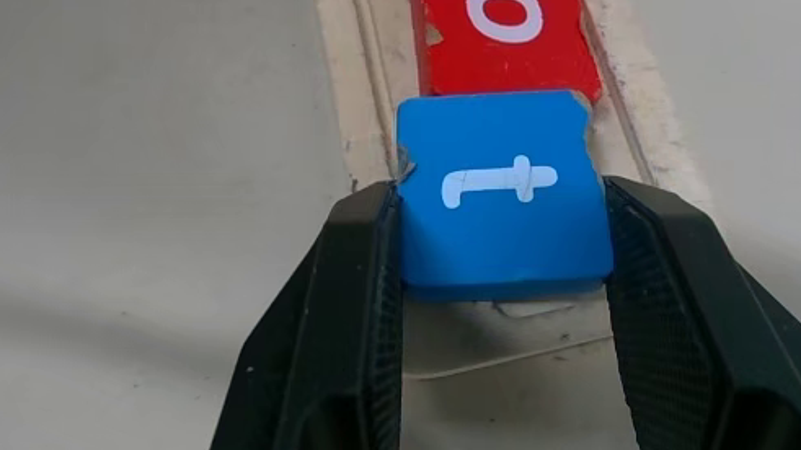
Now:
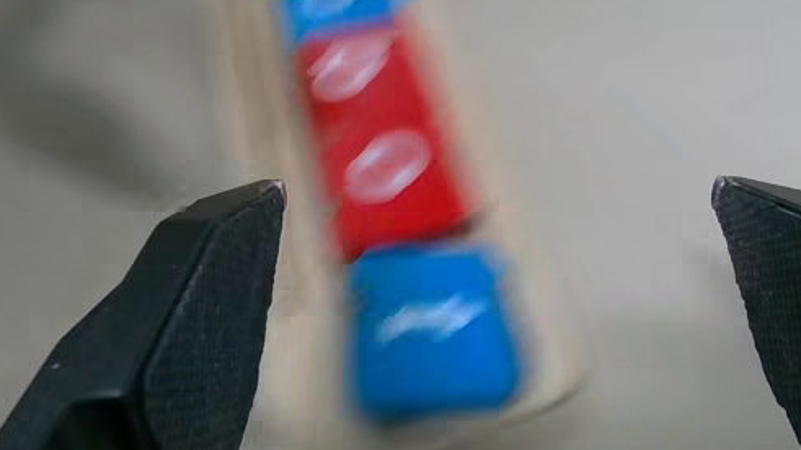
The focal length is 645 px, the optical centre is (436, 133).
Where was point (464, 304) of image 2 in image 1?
moved
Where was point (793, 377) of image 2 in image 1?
on the gripper
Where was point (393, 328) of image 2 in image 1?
moved
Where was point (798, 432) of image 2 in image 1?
on the gripper
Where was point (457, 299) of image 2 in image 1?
moved
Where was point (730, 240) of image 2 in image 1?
on the gripper
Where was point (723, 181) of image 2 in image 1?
on the gripper
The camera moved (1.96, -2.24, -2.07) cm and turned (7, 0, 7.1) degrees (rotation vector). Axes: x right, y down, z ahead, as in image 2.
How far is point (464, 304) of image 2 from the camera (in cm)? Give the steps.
In image 1: it moved, so can't triangulate
Depth ~ 12.3 cm
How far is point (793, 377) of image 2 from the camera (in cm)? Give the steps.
In image 1: it moves with the camera, so can't triangulate
Depth ~ 7.9 cm
